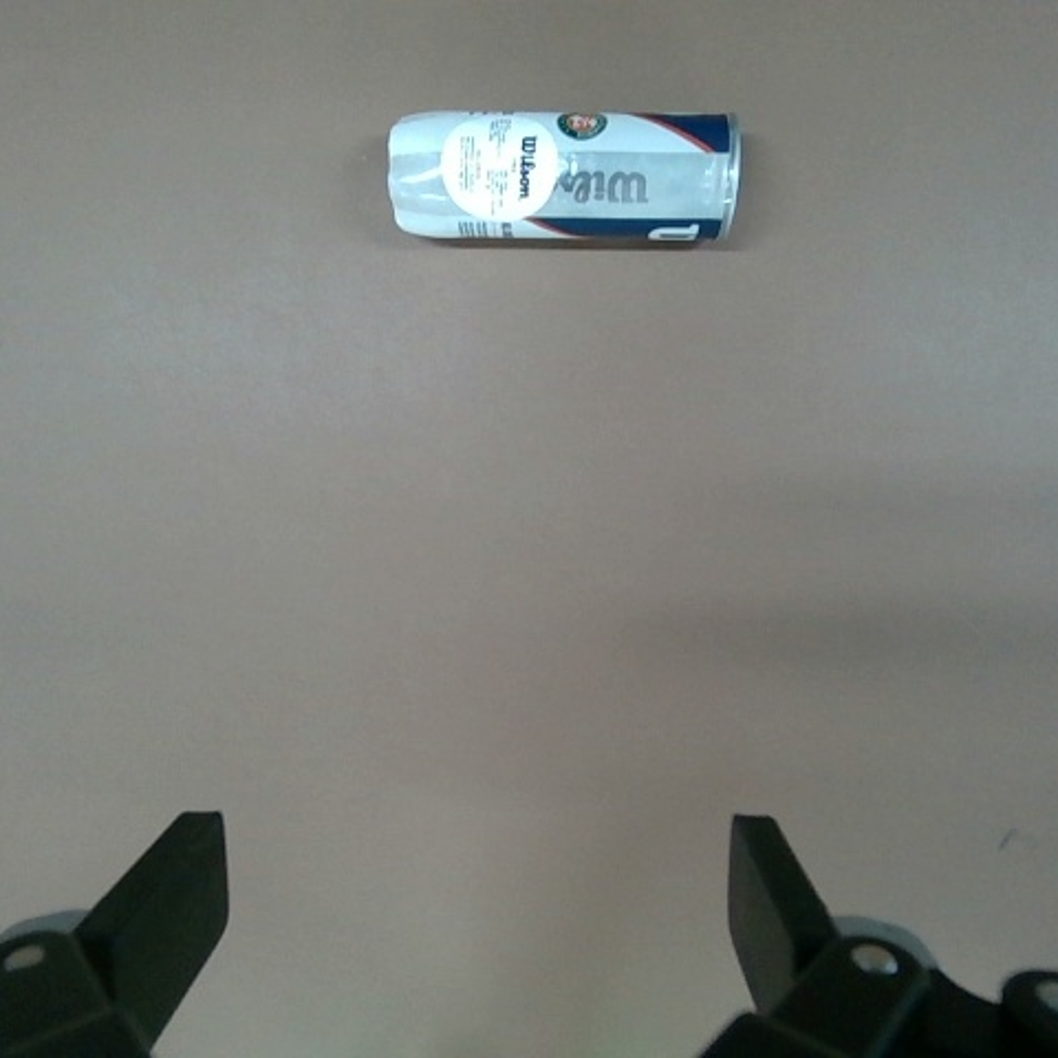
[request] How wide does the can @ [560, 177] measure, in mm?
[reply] Approximately 70mm.
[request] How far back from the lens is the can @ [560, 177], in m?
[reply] Approximately 0.508m.
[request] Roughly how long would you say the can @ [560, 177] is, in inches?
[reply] Approximately 8.3in.
